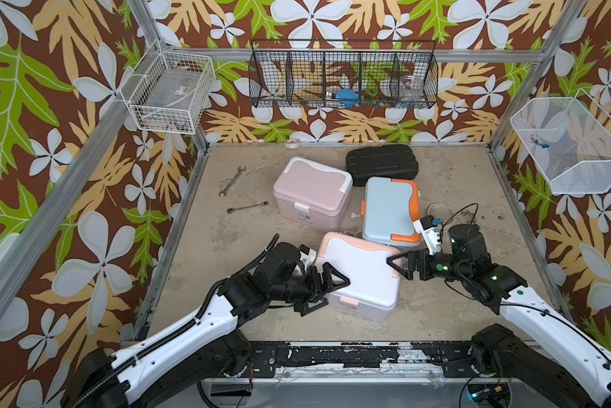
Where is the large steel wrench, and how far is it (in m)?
(222, 193), 1.085 m
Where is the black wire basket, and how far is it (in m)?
(404, 73), 0.989 m
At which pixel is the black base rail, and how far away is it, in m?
(271, 358), 0.760 m
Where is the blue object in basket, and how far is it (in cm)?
(348, 97), 96.0 cm
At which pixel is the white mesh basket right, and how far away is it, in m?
(577, 145), 0.835 m
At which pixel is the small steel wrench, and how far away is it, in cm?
(230, 211), 103.2 cm
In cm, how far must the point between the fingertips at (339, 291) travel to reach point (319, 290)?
10.3
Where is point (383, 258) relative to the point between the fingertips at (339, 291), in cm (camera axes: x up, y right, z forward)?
7.3, 11.4, 2.7
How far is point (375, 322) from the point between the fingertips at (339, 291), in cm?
16.9
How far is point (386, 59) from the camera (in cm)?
94.6
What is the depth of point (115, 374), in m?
0.42
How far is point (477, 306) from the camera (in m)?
0.85
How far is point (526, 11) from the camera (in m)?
0.87
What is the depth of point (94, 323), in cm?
69.1
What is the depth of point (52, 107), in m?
0.58
